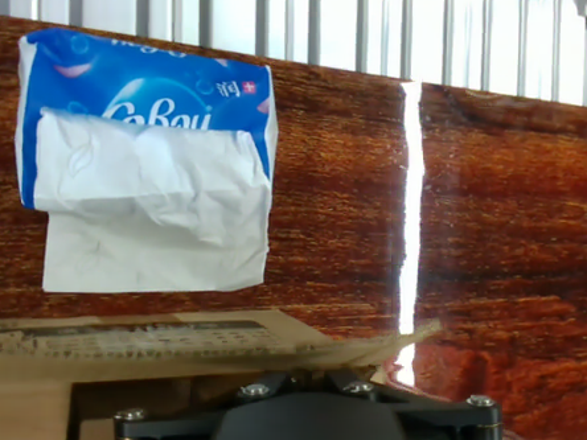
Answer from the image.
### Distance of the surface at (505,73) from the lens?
51.1 centimeters.

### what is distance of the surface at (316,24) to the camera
43.7 centimeters.

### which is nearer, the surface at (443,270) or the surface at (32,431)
The surface at (32,431).

